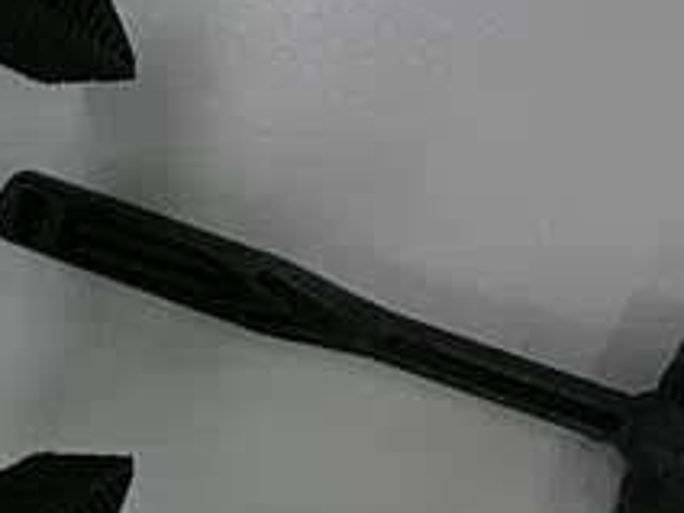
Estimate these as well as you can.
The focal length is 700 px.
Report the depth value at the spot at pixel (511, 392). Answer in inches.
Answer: The camera is 7.2 inches from the spot at pixel (511, 392).
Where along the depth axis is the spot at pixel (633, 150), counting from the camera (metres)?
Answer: The depth is 0.184 metres.
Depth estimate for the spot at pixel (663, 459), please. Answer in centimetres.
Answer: About 17.3 centimetres from the camera.
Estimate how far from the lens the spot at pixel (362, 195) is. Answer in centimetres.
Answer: Somewhere near 19.4 centimetres.
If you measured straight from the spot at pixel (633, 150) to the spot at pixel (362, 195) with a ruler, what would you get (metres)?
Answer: 0.074 metres
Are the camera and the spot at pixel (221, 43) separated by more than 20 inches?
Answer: Nope
